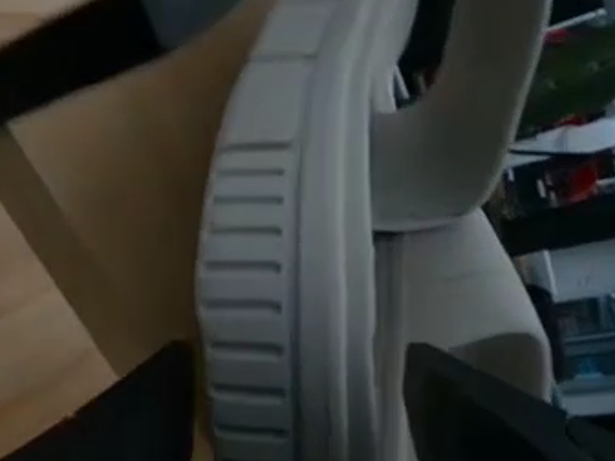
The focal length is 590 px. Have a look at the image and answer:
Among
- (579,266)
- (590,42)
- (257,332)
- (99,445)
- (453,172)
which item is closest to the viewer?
(99,445)

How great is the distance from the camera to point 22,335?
272 millimetres

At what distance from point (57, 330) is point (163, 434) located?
0.802 feet

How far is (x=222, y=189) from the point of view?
0.324ft

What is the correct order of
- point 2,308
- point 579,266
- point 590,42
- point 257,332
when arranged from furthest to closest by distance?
1. point 579,266
2. point 590,42
3. point 2,308
4. point 257,332

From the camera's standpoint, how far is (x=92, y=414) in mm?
71

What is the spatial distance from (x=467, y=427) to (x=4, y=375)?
0.241 metres

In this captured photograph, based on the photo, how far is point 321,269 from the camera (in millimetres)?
95

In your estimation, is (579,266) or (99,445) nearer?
(99,445)

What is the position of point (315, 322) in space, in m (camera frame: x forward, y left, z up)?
(0.094, -0.001, -0.015)

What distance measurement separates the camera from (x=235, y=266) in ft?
0.310

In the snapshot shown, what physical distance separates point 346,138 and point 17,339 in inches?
9.04

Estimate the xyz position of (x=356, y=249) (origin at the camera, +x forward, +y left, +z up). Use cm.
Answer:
(9.7, -0.8, -0.3)

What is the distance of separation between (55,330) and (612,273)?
5.074 m

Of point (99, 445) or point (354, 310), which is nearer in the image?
point (99, 445)

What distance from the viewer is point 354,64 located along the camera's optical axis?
110 mm

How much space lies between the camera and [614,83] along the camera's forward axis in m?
0.511

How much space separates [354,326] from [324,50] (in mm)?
50

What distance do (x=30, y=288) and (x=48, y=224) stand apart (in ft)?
0.608

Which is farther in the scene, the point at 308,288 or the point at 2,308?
the point at 2,308

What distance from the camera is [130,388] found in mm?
80

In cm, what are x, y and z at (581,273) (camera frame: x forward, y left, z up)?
(479.7, -210.4, -34.4)

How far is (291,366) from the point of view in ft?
0.309
